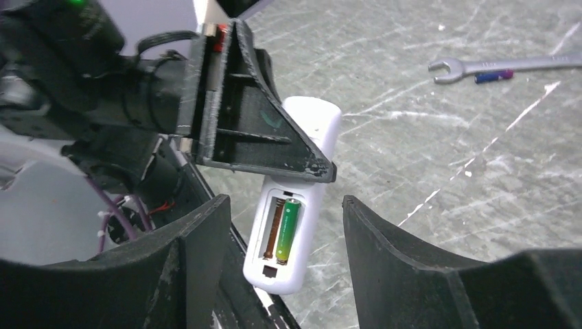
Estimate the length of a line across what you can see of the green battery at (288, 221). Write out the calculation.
Physical span ≈ 4.7 cm
Edge pixels: (279, 263), (294, 199)
Apparent span = √((294 − 279)² + (263 − 199)²) = 66 px
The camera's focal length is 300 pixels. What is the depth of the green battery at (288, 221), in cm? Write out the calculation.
Depth = focal length × physical span / apparent span = 300 × 4.7 / 66 = 21.4 cm
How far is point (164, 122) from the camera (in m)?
0.218
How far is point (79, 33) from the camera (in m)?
0.179
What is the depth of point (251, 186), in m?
0.411
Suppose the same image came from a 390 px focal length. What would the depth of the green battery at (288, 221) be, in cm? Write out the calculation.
Depth = focal length × physical span / apparent span = 390 × 4.7 / 66 = 27.8 cm
